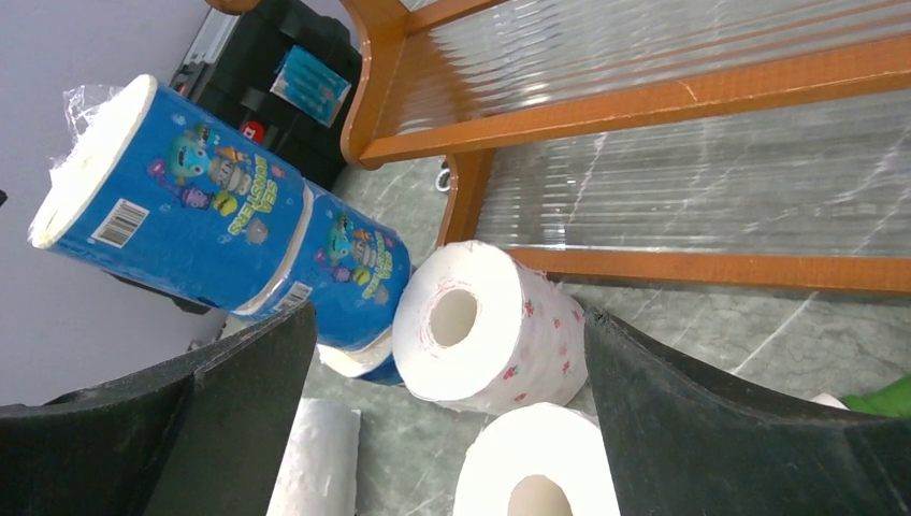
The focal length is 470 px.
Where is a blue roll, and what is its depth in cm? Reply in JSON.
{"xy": [178, 206], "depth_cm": 24.1}
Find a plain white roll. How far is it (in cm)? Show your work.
Pixel: (488, 325)
Edges: (490, 245), (490, 413)
Span in pixels = 413 - 245 = 168 px
Real span ≈ 11.0 cm
Distance = focal length × real span / span in pixels = 470 × 11.0 / 168 = 30.8 cm
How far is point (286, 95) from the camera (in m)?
0.569
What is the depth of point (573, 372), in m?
0.339
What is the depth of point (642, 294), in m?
0.360
